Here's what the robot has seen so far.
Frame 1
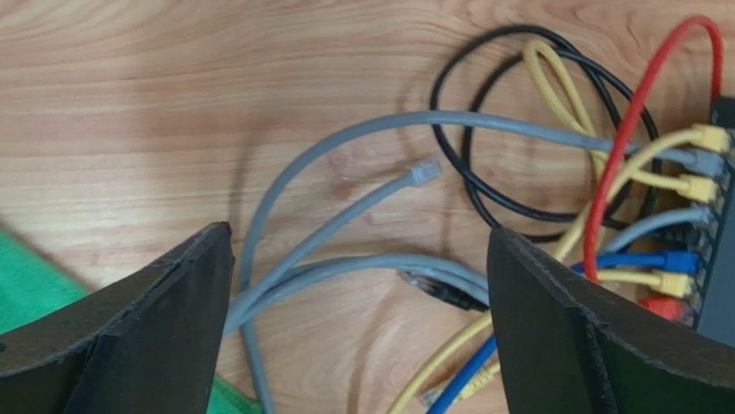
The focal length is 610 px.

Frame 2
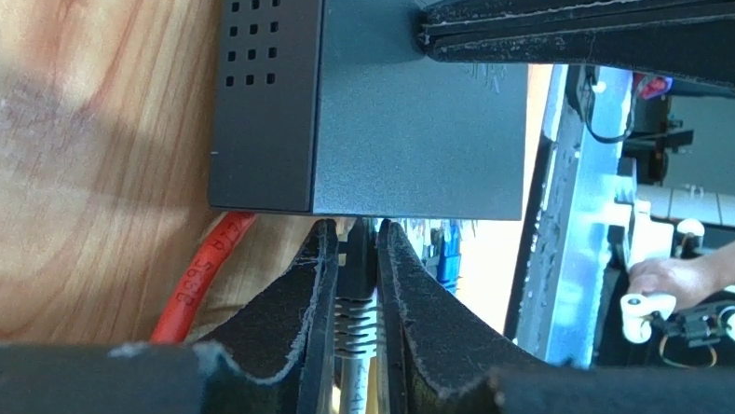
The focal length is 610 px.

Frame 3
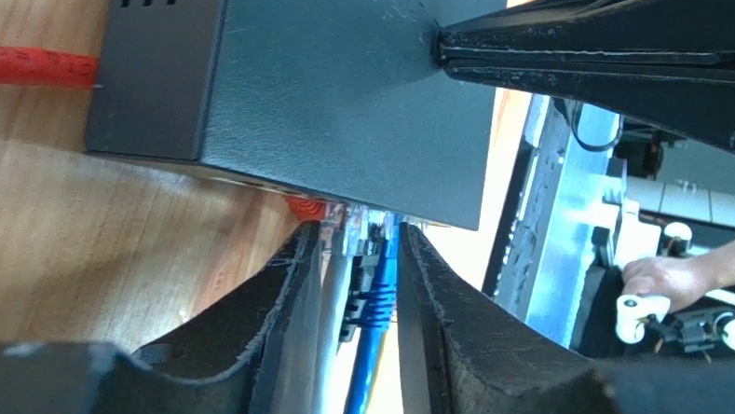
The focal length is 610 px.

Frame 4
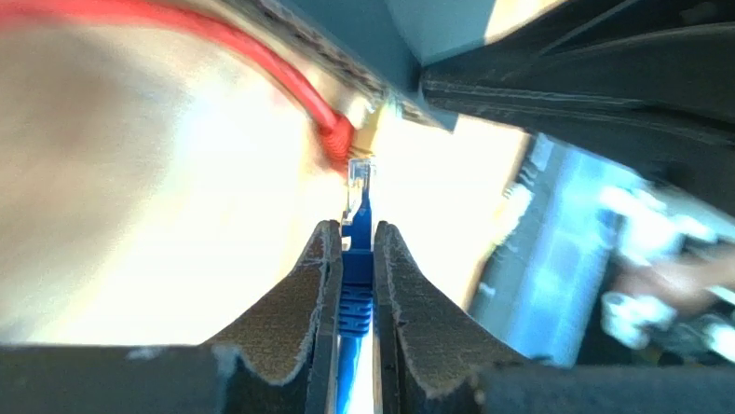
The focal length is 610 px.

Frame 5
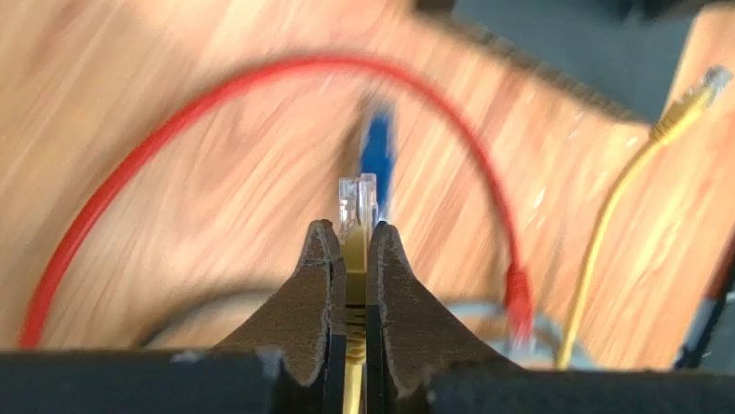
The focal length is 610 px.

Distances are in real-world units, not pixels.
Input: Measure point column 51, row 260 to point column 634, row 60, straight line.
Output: Approx. 0.269 metres
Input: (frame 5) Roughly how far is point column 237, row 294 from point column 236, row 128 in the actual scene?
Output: Approx. 0.064 metres
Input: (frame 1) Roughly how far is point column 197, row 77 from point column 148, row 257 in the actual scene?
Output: Approx. 0.094 metres
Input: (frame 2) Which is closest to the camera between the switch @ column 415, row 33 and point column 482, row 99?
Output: The switch @ column 415, row 33
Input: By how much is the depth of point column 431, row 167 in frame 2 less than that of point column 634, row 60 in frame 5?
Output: 0.135 metres
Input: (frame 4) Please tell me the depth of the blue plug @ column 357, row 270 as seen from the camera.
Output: Approx. 0.114 metres
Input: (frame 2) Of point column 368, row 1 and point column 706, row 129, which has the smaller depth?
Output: Point column 368, row 1
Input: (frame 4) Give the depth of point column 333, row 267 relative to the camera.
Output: Approx. 0.112 metres
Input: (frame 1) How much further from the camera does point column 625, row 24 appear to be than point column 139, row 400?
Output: Approx. 0.281 metres
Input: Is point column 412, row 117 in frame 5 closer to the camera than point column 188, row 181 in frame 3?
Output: No
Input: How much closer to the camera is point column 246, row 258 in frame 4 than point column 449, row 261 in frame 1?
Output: 0.146 metres
